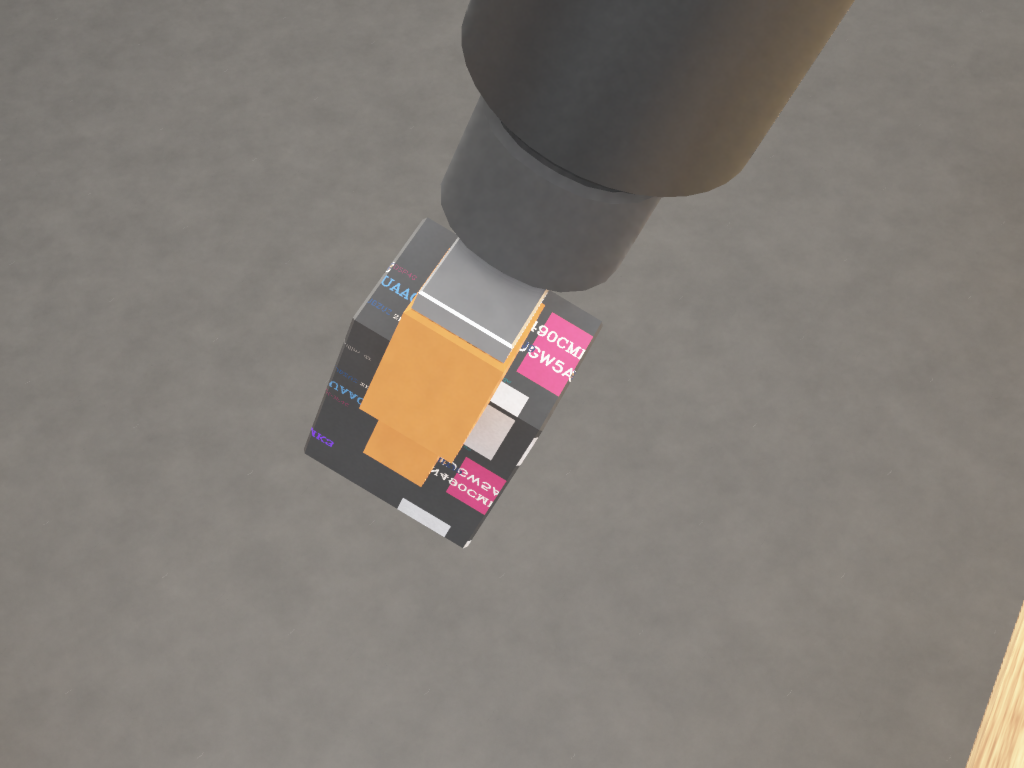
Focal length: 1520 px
### what depth is the point at <743, 131> at
[feet] Number only.
0.9

### Along the viewing direction, how far away is the point at <83, 223>? [feet] Number only.
6.6

### The point at <710, 195> is further than the point at <675, 92> by how much? [feet] Number only.
5.8

### i need the depth for the point at <153, 107>
[feet] Number only.
7.2

### distance from camera to the point at <743, 119>? [feet] Number only.
0.9

### Estimate depth: the point at <812, 742>. [feet] Number only.
4.8

